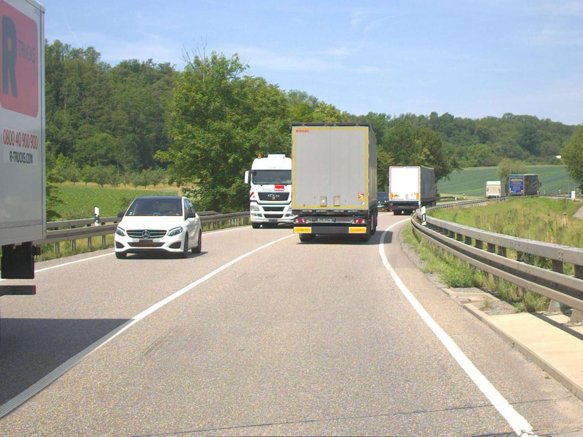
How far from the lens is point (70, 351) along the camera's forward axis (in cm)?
1245

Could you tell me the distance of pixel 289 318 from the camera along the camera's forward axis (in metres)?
15.9

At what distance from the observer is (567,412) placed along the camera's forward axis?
9.12 metres

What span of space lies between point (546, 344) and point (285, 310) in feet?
17.9

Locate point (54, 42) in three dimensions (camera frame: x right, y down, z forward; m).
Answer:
(-2.55, -1.89, 13.44)

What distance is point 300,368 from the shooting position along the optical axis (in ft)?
37.3

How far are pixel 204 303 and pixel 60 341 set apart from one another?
4742mm

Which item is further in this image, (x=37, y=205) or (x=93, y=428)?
(x=37, y=205)

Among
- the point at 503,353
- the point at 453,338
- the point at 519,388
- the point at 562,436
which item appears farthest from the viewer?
the point at 453,338

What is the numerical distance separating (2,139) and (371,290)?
10644 mm

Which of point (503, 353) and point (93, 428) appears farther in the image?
point (503, 353)

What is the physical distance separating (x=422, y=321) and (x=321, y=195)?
24221 millimetres

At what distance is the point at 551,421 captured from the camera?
8704 millimetres

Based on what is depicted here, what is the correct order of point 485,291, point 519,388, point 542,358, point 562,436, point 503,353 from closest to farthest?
point 562,436
point 519,388
point 542,358
point 503,353
point 485,291

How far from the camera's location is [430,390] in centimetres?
1015

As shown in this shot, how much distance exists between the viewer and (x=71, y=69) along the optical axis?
1432 cm

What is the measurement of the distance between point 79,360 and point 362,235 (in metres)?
29.5

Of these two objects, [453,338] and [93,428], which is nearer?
[93,428]

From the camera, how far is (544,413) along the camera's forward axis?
9061 millimetres

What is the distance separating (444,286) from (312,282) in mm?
2390

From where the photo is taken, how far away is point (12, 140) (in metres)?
11.6

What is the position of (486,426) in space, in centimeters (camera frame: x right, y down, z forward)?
(134, 142, 857)

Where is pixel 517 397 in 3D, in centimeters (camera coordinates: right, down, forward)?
(176, 139, 976)
